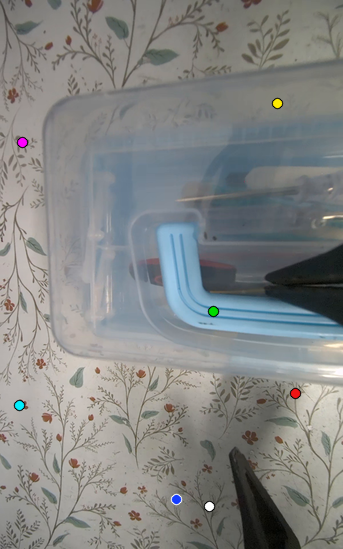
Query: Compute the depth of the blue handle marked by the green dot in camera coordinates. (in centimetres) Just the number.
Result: 9.6
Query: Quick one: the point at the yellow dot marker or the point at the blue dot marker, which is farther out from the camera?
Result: point at the blue dot marker
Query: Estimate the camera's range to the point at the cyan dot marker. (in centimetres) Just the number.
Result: 28.0
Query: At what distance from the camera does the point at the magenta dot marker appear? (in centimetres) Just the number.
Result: 23.5
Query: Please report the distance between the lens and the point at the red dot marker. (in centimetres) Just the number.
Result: 21.2
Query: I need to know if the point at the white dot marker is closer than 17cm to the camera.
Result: No.
